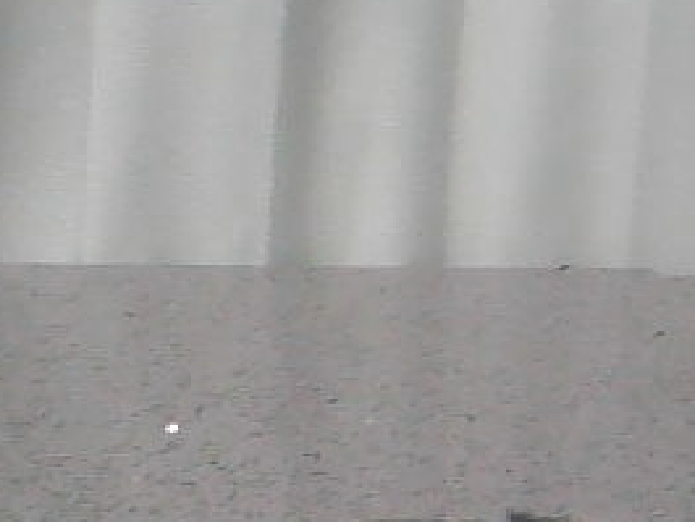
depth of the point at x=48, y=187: 0.698 m
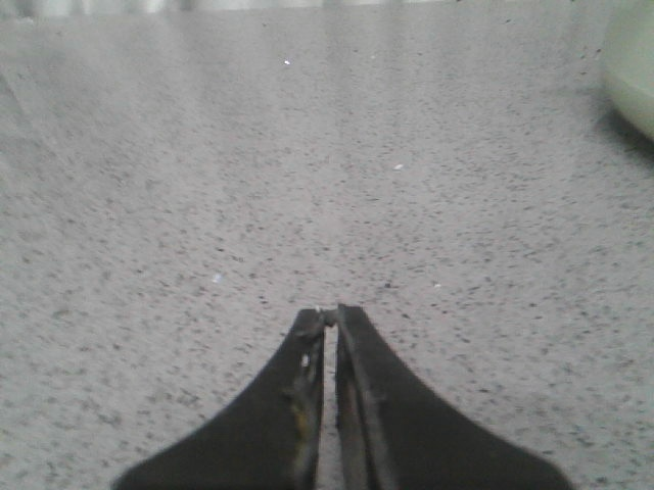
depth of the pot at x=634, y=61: 0.248 m
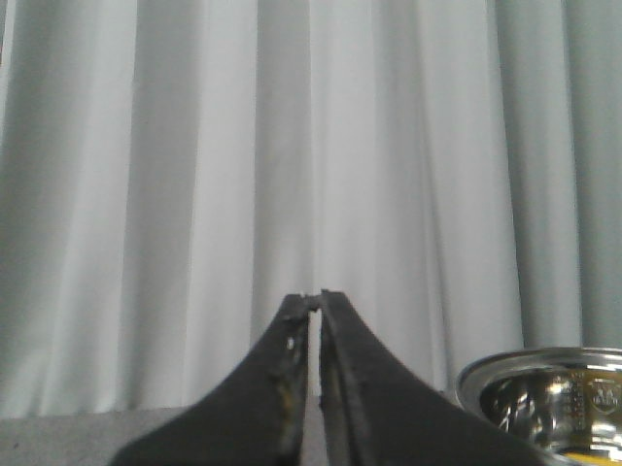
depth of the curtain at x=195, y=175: 0.717 m
